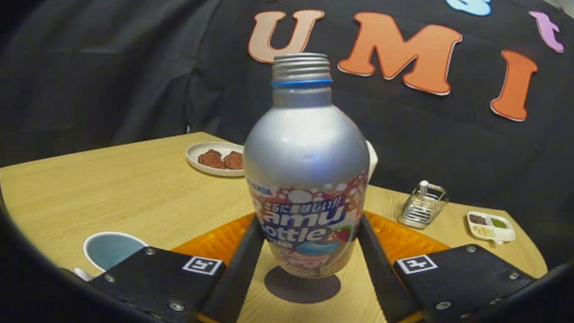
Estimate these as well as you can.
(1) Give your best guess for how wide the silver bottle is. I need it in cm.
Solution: 6.0cm
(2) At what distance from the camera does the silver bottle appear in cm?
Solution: 9.2cm
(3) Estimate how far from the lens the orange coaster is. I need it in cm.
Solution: 9.8cm
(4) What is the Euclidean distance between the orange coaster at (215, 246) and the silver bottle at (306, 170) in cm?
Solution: 6.8cm
